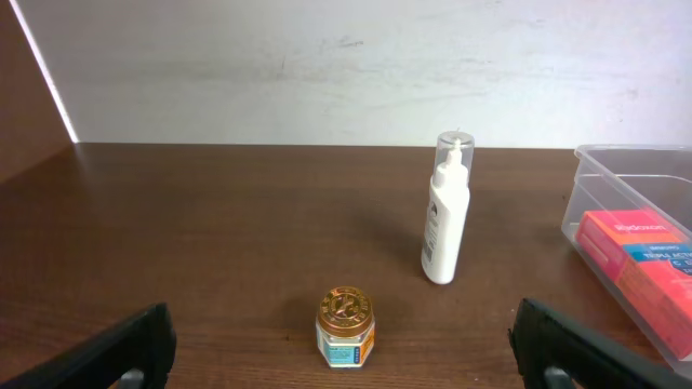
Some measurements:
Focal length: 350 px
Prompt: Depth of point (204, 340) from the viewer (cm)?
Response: Somewhere near 29.0 cm.

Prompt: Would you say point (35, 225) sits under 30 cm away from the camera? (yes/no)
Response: No.

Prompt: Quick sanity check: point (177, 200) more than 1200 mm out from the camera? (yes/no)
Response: No.

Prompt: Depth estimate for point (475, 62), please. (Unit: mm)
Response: Roughly 552 mm from the viewpoint.

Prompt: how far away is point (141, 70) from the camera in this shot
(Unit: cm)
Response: Roughly 59.8 cm from the viewpoint.

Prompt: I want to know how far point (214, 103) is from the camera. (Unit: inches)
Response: The camera is 24.2 in from point (214, 103).

